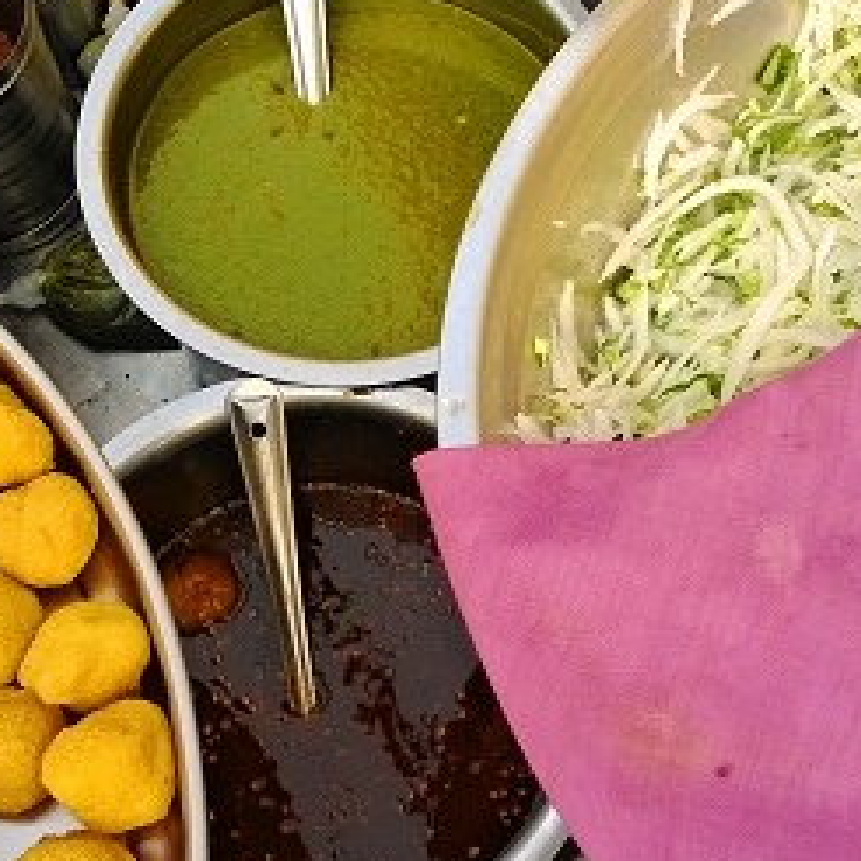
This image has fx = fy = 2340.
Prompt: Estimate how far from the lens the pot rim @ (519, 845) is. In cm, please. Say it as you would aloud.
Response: eighty-four centimetres

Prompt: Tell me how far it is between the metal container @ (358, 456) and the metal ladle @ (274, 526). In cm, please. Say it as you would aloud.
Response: eight centimetres

